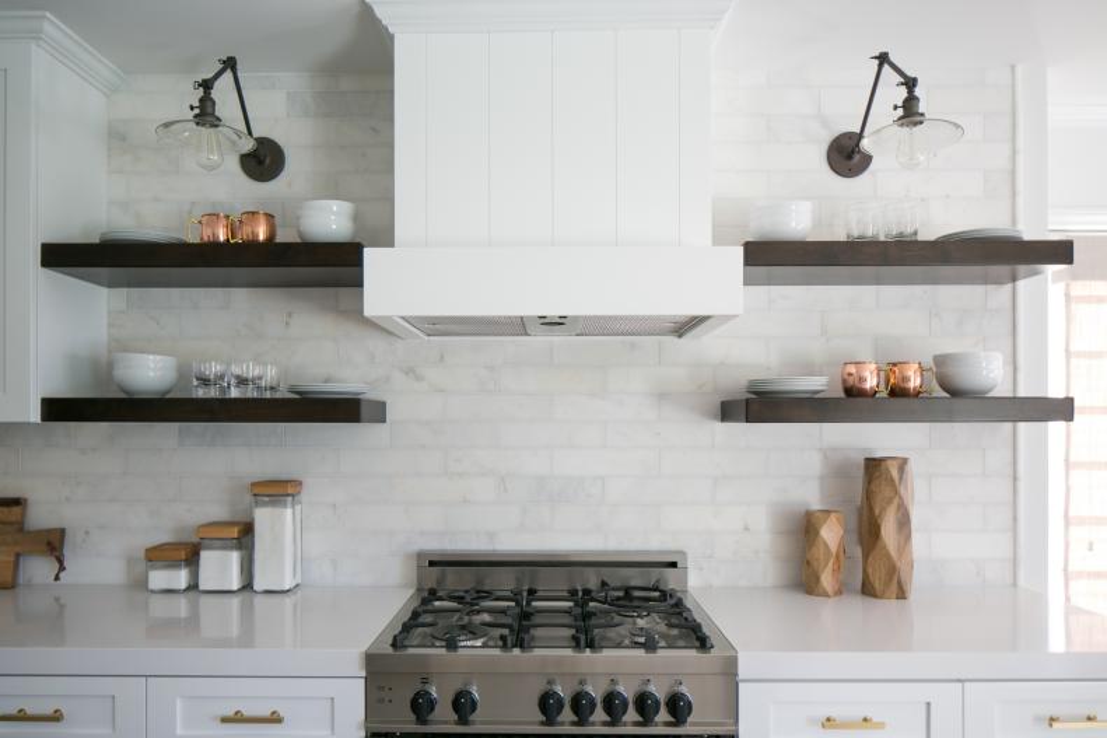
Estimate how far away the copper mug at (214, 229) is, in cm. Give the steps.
Opposite edges: (187, 227), (235, 227)
Physical span ~ 13.7 cm
Apparent span = 235 - 187 = 48 px
Focal length ~ 790 px
Depth = focal length * physical span / apparent span = 790 * 13.7 / 48 = 225.5 cm
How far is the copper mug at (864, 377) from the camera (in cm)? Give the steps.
Opposite edges: (840, 379), (882, 379)
Physical span ~ 12.0 cm
Apparent span = 882 - 840 = 42 px
Depth = focal length * physical span / apparent span = 790 * 12.0 / 42 = 225.7 cm
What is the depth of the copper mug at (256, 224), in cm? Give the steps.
Opposite edges: (236, 226), (276, 226)
Physical span ~ 11.5 cm
Apparent span = 276 - 236 = 40 px
Depth = focal length * physical span / apparent span = 790 * 11.5 / 40 = 227.1 cm
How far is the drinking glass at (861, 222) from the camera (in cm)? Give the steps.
Opposite edges: (863, 203), (863, 240)
Physical span ~ 10.8 cm
Apparent span = 240 - 203 = 37 px
Depth = focal length * physical span / apparent span = 790 * 10.8 / 37 = 230.6 cm
